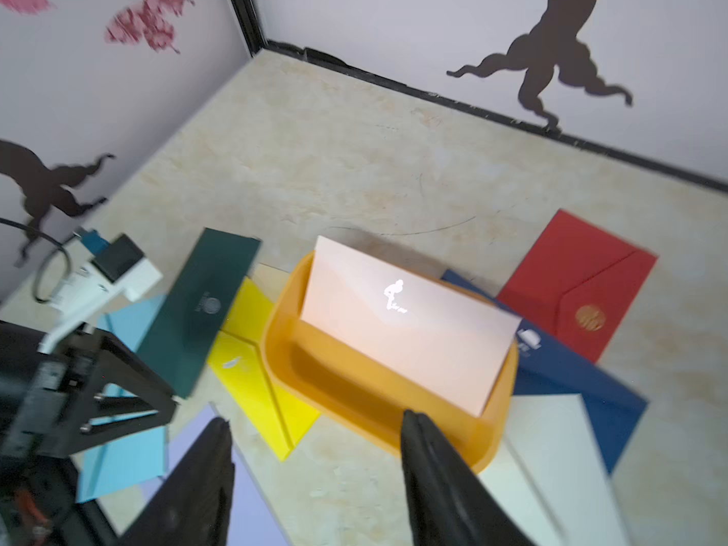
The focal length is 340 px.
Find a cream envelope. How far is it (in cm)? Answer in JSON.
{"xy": [429, 331], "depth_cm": 35.2}
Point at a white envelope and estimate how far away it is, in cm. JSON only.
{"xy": [549, 436], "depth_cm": 34.1}
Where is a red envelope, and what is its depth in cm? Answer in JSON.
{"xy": [572, 287], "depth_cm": 40.4}
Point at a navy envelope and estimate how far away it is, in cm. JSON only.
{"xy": [555, 370], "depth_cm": 36.5}
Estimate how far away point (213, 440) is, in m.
0.083
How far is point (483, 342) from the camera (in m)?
0.334
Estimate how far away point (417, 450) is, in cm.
8.2
